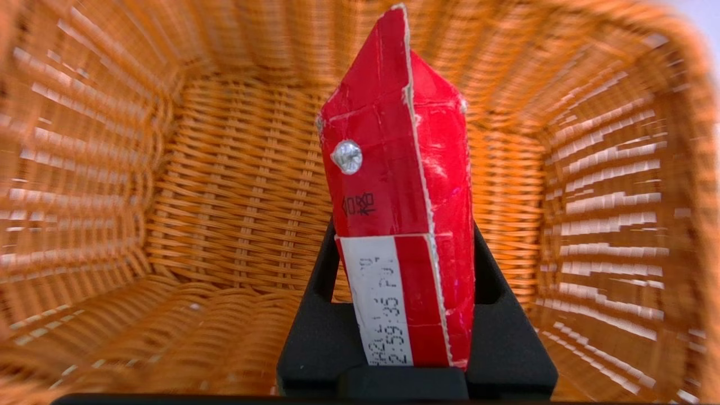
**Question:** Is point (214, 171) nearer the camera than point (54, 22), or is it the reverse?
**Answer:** Point (54, 22) is closest.

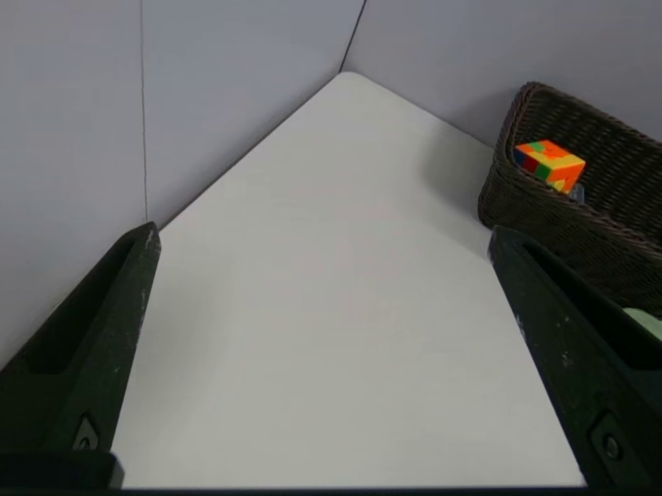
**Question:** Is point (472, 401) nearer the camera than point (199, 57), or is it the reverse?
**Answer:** Point (199, 57) is closest.

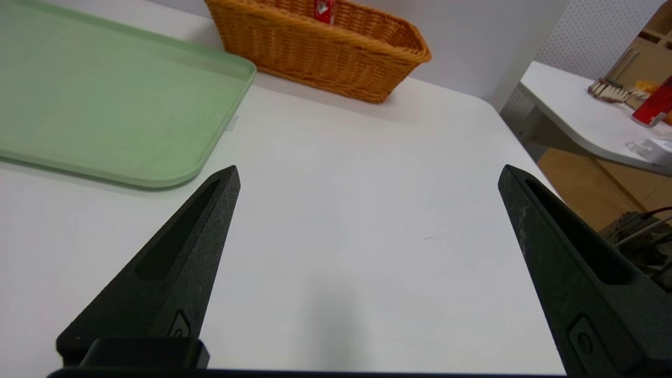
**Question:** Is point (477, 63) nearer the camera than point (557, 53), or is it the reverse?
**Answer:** Point (477, 63) is closest.

